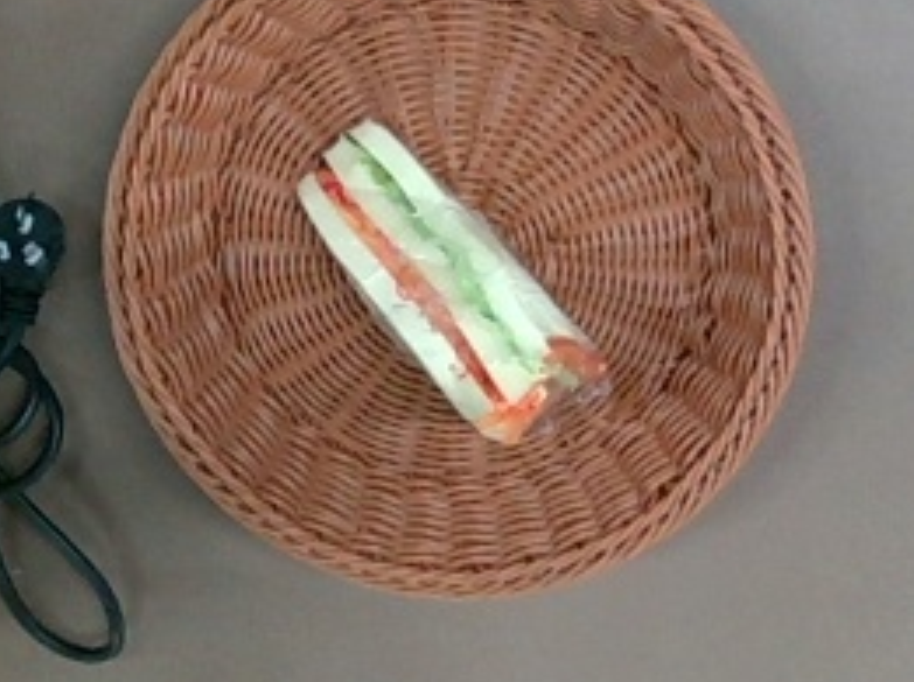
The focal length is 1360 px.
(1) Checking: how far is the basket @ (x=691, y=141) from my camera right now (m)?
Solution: 0.581 m
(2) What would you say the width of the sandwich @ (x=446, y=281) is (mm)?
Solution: 54 mm
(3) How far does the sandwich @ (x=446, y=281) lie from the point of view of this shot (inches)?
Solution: 20.4 in
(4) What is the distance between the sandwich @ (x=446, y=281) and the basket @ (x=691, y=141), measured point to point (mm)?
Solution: 134 mm
